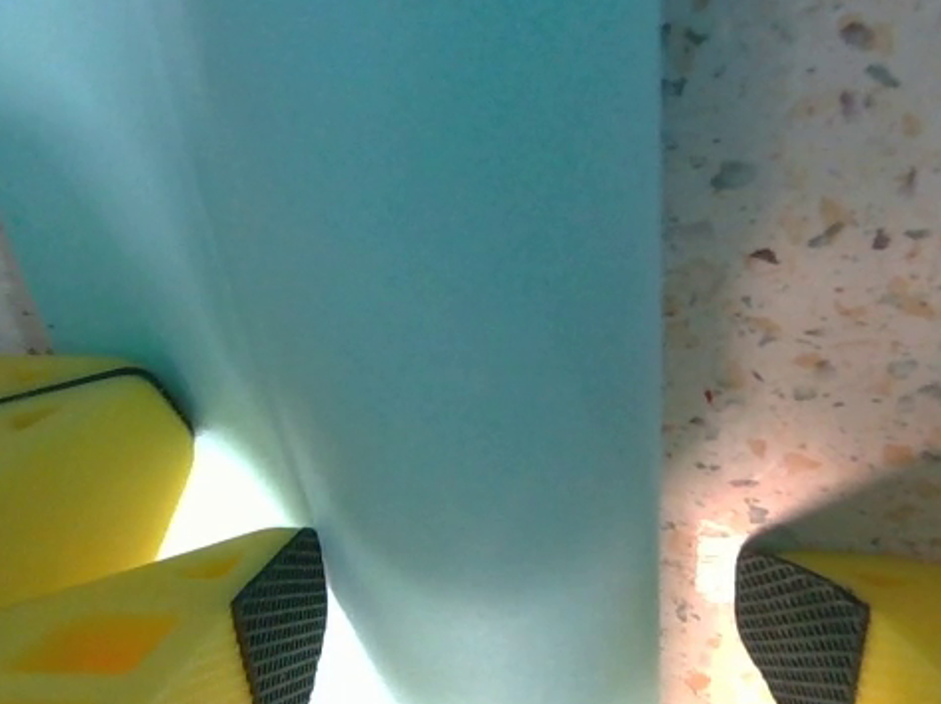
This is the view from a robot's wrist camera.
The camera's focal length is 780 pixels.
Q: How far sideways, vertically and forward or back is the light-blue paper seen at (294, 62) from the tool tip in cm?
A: 2.5 to the left, then 5.8 up, then 0.7 forward
